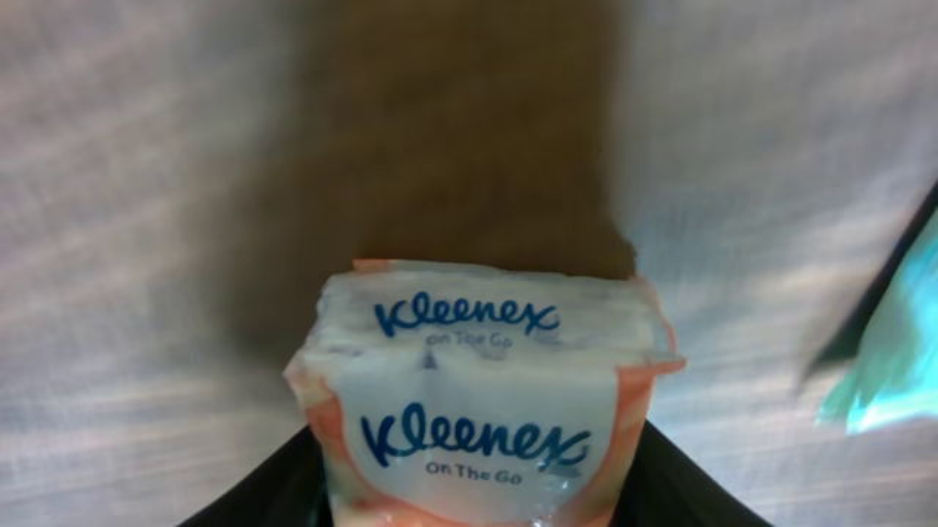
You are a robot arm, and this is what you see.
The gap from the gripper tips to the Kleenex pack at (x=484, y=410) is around 3 centimeters.
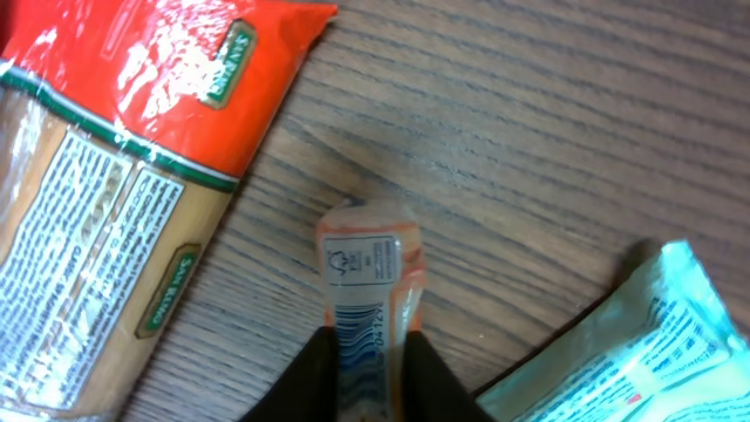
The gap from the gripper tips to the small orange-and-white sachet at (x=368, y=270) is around 2 centimeters.
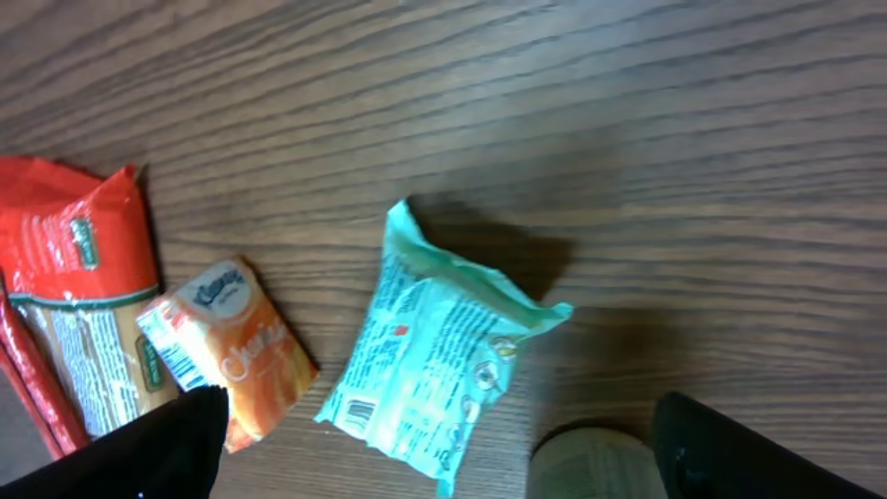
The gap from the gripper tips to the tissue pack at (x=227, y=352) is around 13 centimeters.
